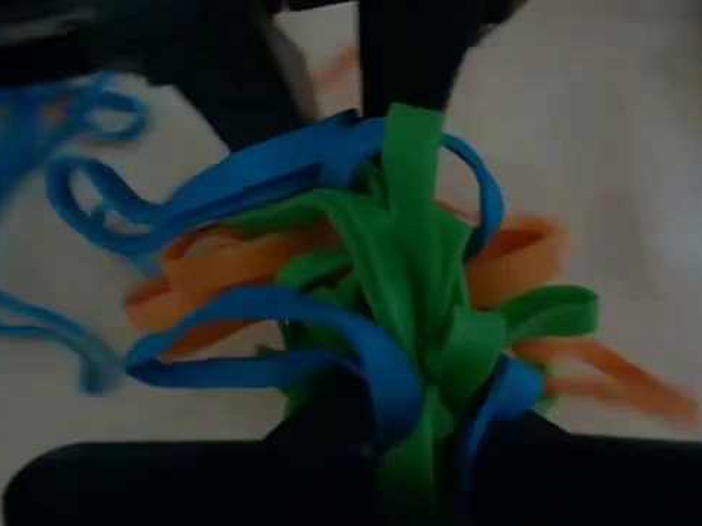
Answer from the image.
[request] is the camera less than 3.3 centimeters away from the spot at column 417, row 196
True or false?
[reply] false
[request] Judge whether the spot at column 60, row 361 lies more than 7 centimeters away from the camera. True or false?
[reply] true
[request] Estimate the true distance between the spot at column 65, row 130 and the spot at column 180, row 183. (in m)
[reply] around 0.057 meters
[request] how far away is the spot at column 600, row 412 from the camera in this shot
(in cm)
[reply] around 17.9 centimeters
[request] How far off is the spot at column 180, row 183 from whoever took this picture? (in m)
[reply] around 0.198 meters
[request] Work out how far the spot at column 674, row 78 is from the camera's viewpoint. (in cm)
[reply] around 25.2 centimeters
